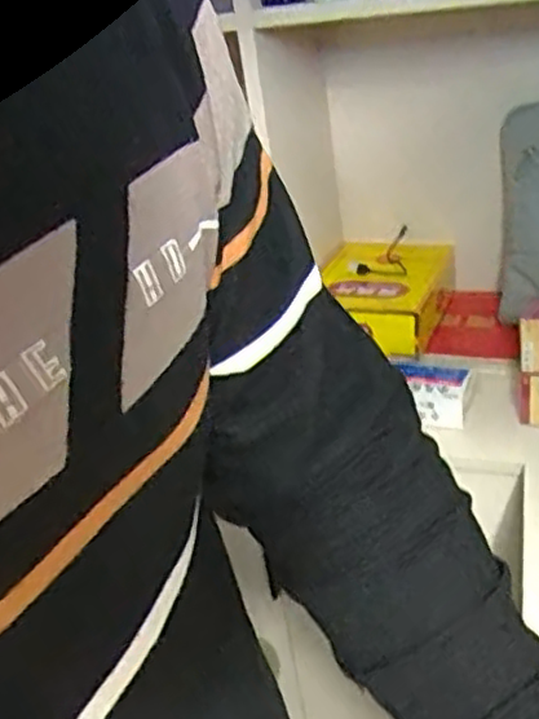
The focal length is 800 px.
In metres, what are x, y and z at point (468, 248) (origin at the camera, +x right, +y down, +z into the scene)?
(0.241, -0.134, 0.948)

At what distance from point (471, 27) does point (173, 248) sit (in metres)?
0.763

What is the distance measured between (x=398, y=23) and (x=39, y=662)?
32.90 inches

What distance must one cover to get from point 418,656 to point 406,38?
78.5 cm

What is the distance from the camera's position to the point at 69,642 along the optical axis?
33.4 centimetres

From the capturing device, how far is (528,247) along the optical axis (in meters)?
0.878

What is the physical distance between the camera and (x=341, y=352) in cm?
36.8

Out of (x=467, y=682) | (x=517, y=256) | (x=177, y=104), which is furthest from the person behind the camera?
(x=517, y=256)

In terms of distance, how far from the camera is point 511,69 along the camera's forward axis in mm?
863

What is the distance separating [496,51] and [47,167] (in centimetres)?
76.3

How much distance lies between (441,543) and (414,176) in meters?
0.690

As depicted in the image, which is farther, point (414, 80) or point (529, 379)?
point (414, 80)

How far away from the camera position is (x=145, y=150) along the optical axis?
24.8 cm

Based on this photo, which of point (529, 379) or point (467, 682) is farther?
point (529, 379)

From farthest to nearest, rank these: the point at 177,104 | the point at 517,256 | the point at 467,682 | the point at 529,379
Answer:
the point at 517,256
the point at 529,379
the point at 467,682
the point at 177,104

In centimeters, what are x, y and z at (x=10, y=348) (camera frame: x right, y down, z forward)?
(-6.4, -0.3, 20.4)

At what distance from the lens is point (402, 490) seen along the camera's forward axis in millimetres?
359

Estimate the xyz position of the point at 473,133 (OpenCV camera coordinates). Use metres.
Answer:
(0.238, -0.263, 0.914)

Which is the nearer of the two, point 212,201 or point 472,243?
point 212,201

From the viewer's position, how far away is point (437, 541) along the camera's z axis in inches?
14.09

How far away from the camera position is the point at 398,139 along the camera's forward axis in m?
0.968

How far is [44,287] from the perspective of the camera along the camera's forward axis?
212 millimetres
